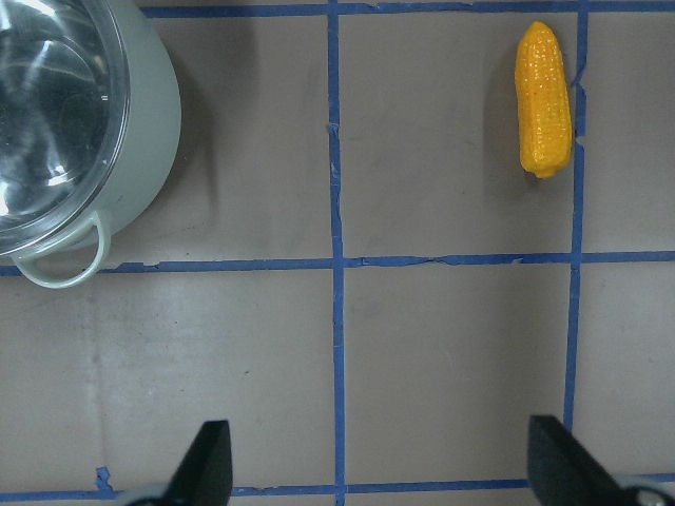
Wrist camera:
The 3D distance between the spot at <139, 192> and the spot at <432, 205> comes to 10.3 inches.
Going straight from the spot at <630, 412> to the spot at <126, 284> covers 20.7 inches.
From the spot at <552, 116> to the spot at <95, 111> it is 15.7 inches.
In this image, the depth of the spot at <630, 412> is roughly 19.7 inches.
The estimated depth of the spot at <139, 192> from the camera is 15.3 inches.
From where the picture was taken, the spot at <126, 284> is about 18.7 inches away.
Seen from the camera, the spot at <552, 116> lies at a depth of 16.8 inches.
